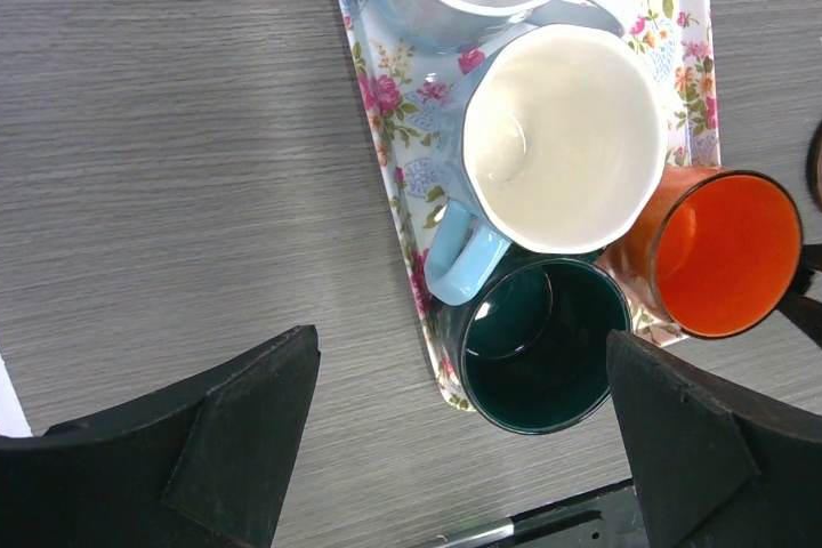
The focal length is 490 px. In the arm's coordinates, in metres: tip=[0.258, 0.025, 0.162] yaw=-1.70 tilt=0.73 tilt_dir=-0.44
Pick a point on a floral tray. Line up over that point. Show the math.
Floral tray: at (407, 77)
Going straight down, the gripper lands at: (400, 265)
Error right in the picture ≈ 0.007 m
Error up in the picture ≈ 0.103 m
Picture right, in the arm's axes = (cos(yaw), sin(yaw)) = (cos(-1.70), sin(-1.70)) = (-0.129, -0.992)
Picture up, in the arm's axes = (-sin(yaw), cos(yaw)) = (0.992, -0.129)
Move = error right × picture right + error up × picture up = 0.007 × (-0.129, -0.992) + 0.103 × (0.992, -0.129) = (0.101, -0.020) m
Goal = tip + move = (0.258, 0.025) + (0.101, -0.020) = (0.359, 0.005) m
Distance to move = √(0.101² + (-0.020)²) = 0.103 m
Lined up already (within 0.02 m)? 0.103 ≥ 0.02, so no
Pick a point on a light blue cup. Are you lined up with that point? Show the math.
Light blue cup: at (548, 154)
Going straight down, the gripper lands at: (400, 265)
Error right in the picture ≈ 0.074 m
Error up in the picture ≈ 0.060 m
Picture right, in the arm's axes = (cos(yaw), sin(yaw)) = (cos(-1.70), sin(-1.70)) = (-0.129, -0.992)
Picture up, in the arm's axes = (-sin(yaw), cos(yaw)) = (0.992, -0.129)
Move = error right × picture right + error up × picture up = 0.074 × (-0.129, -0.992) + 0.060 × (0.992, -0.129) = (0.050, -0.081) m
Goal = tip + move = (0.258, 0.025) + (0.050, -0.081) = (0.308, -0.056) m
Distance to move = √(0.050² + (-0.081)²) = 0.095 m
Lined up (within 0.02 m)? 0.095 ≥ 0.02, so no
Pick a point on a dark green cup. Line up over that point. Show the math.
Dark green cup: at (524, 336)
Going straight down, the gripper lands at: (400, 265)
Error right in the picture ≈ 0.078 m
Error up in the picture ≈ -0.050 m
Picture right, in the arm's axes = (cos(yaw), sin(yaw)) = (cos(-1.70), sin(-1.70)) = (-0.129, -0.992)
Picture up, in the arm's axes = (-sin(yaw), cos(yaw)) = (0.992, -0.129)
Move = error right × picture right + error up × picture up = 0.078 × (-0.129, -0.992) + (-0.050) × (0.992, -0.129) = (-0.060, -0.071) m
Goal = tip + move = (0.258, 0.025) + (-0.060, -0.071) = (0.198, -0.046) m
Distance to move = √((-0.060)² + (-0.071)²) = 0.093 m
Lined up already (within 0.02 m)? 0.093 ≥ 0.02, so no
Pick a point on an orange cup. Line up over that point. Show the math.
Orange cup: at (702, 259)
Going straight down, the gripper lands at: (400, 265)
Error right in the picture ≈ 0.172 m
Error up in the picture ≈ 0.001 m
Picture right, in the arm's axes = (cos(yaw), sin(yaw)) = (cos(-1.70), sin(-1.70)) = (-0.129, -0.992)
Picture up, in the arm's axes = (-sin(yaw), cos(yaw)) = (0.992, -0.129)
Move = error right × picture right + error up × picture up = 0.172 × (-0.129, -0.992) + 0.001 × (0.992, -0.129) = (-0.021, -0.171) m
Goal = tip + move = (0.258, 0.025) + (-0.021, -0.171) = (0.237, -0.146) m
Distance to move = √((-0.021)² + (-0.171)²) = 0.172 m
Lined up already (within 0.02 m)? 0.172 ≥ 0.02, so no
